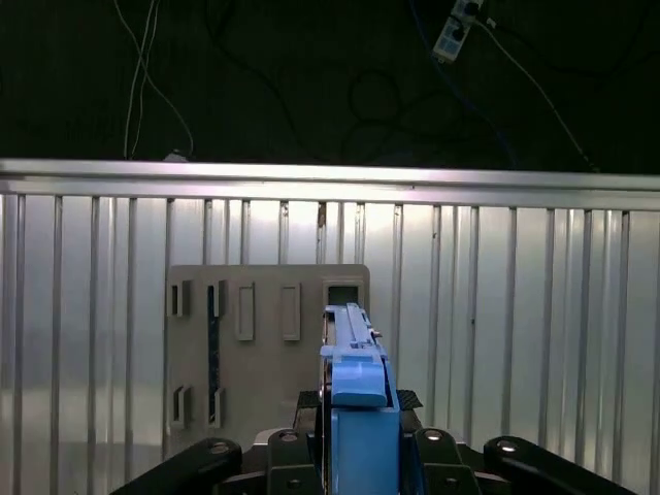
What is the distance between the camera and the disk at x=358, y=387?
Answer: About 12.7 centimetres.
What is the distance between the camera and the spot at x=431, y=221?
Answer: About 42.4 centimetres.
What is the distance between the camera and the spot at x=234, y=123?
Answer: About 122.5 centimetres.
